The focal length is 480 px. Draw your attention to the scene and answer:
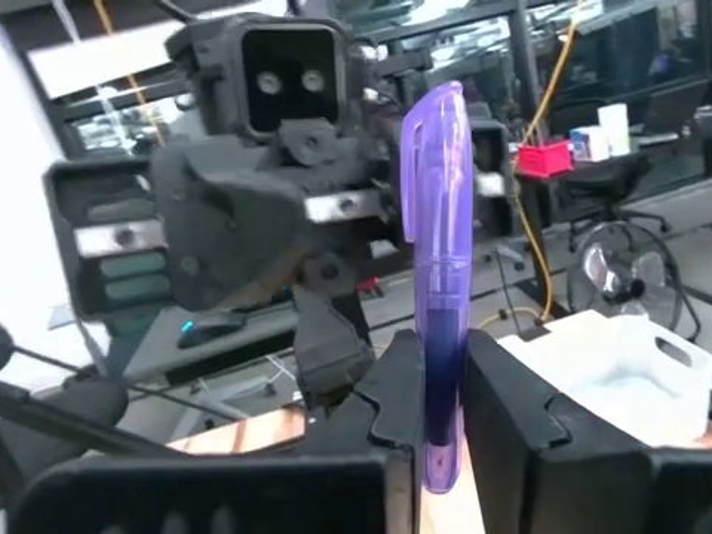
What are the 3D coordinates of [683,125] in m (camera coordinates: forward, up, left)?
(2.238, 0.708, -1.631)

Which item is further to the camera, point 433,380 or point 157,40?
point 157,40

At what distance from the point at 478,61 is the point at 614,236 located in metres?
2.143

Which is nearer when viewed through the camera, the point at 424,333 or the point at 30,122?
the point at 424,333

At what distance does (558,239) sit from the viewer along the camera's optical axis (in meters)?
3.352

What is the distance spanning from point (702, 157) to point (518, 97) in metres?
1.675

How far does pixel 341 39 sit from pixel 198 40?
0.084 metres

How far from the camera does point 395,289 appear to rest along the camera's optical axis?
3.543 m

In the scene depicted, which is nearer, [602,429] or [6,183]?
[602,429]

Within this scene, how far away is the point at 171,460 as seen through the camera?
3.7 cm

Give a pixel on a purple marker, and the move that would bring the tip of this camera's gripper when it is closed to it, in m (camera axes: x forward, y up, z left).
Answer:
(435, 223), offset (-0.016, 0.027, 0.005)

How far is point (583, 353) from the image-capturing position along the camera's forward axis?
555 mm

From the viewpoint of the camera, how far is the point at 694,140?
7.187 ft

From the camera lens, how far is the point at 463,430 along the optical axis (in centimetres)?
9.5

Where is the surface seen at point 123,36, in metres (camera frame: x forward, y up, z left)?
(3.130, 1.444, 1.444)

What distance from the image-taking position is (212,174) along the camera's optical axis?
0.528ft

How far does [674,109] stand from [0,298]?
140.17 inches

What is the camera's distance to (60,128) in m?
3.289
